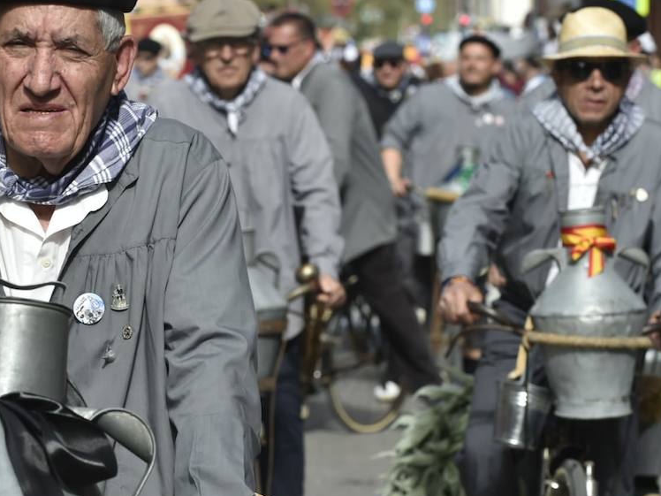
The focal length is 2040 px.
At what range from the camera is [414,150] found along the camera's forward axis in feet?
48.3

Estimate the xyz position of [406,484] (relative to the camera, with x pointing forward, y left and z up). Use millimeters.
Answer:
(6869, -258, -795)

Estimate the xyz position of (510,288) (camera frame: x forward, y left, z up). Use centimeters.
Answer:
(669, -59, -13)

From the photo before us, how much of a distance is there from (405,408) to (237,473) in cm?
952

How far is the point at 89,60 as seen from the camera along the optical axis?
11.4 feet

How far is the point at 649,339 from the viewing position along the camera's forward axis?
19.7ft

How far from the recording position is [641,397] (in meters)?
6.69

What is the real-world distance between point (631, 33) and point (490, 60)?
687 cm

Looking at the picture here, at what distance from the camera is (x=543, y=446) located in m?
6.44

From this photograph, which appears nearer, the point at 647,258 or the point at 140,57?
the point at 647,258

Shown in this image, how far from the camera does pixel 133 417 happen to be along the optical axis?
285cm

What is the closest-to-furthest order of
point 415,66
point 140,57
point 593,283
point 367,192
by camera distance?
point 593,283
point 367,192
point 140,57
point 415,66

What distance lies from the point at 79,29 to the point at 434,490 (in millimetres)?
3666

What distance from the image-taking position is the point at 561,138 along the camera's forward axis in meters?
6.61

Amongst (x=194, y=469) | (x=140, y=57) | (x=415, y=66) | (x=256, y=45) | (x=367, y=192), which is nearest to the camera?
(x=194, y=469)

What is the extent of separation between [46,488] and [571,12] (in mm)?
4528

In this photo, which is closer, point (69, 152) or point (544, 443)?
point (69, 152)

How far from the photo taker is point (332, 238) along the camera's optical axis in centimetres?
828

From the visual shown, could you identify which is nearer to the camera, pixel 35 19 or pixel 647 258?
pixel 35 19

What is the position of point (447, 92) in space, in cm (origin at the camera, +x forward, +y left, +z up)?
(1468, -84, 111)

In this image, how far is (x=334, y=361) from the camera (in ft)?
42.5

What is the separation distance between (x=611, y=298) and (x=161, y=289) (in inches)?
106

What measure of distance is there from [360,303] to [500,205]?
6850mm
